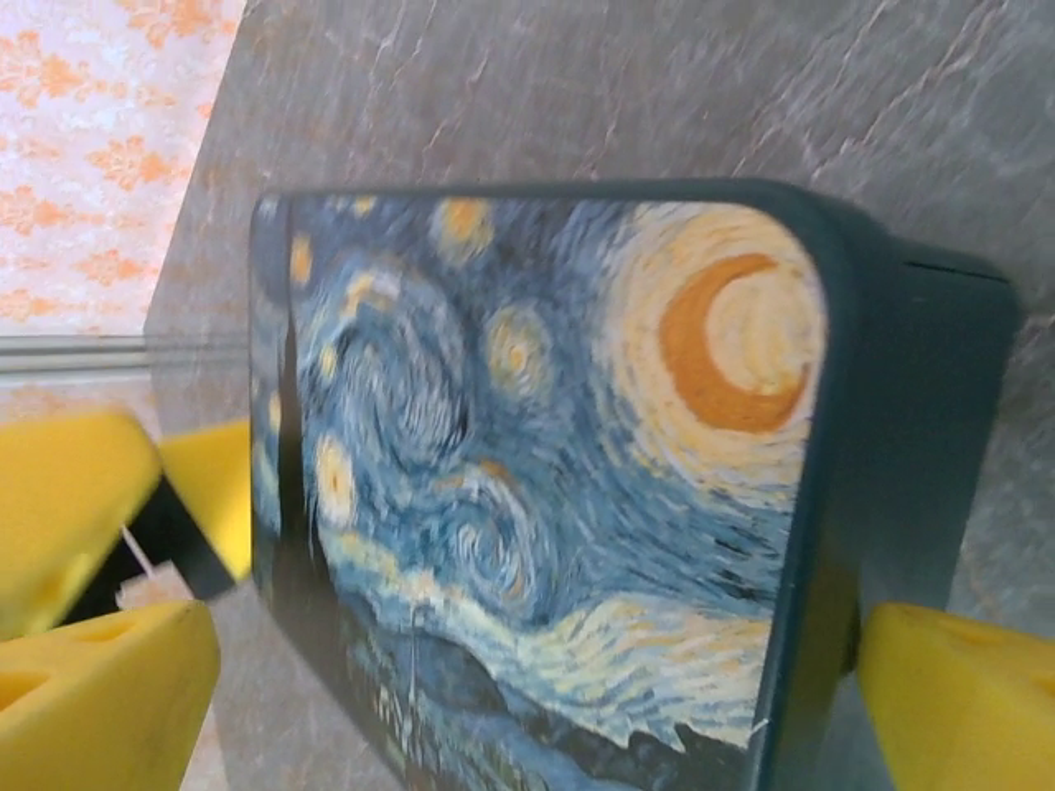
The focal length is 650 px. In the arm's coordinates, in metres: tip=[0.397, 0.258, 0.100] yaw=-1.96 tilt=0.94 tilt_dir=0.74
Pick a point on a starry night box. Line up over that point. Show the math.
Starry night box: at (605, 449)
Spot straight below the gripper: (558, 623)
Offset right in the image ≈ 0.009 m
Offset up in the image ≈ 0.028 m
Image right, in the arm's axes = (cos(yaw), sin(yaw)) = (cos(-1.96), sin(-1.96)) = (-0.379, -0.925)
Image up, in the arm's axes = (-sin(yaw), cos(yaw)) = (0.925, -0.379)
Move = offset right × image right + offset up × image up = 0.009 × (-0.379, -0.925) + 0.028 × (0.925, -0.379) = (0.022, -0.019) m
Goal = tip + move = (0.397, 0.258) + (0.022, -0.019) = (0.419, 0.239) m
Length of the move = √(0.022² + (-0.019)²) = 0.029 m
Lined up to begin with (within 0.02 m)? 0.029 ≥ 0.02, so no
